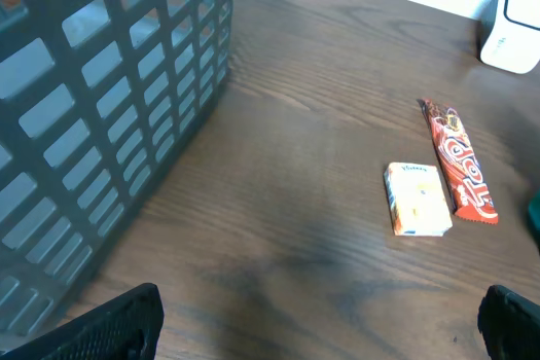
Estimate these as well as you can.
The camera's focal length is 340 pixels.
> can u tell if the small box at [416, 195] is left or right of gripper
right
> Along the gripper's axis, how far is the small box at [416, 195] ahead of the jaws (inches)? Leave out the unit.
8.9
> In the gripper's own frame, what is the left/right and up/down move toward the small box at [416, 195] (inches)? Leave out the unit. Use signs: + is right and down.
(3.8, 3.3)
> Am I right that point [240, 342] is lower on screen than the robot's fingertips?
yes
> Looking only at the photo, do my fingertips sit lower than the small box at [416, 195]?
yes
